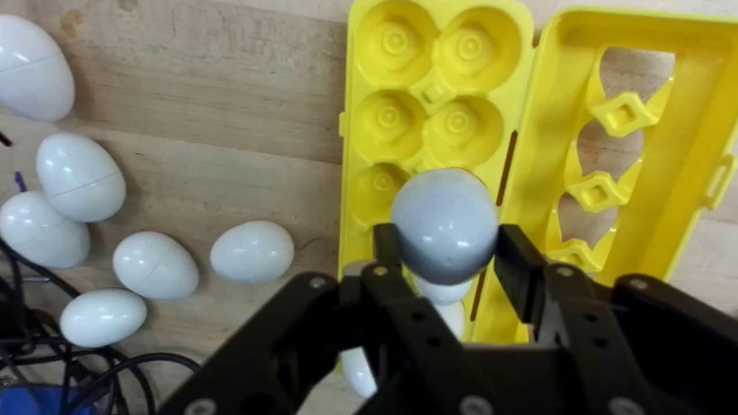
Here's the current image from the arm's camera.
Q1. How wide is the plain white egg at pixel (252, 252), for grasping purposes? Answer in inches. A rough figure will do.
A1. roughly 2 inches

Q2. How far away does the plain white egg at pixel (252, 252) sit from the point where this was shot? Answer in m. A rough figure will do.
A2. 0.29 meters.

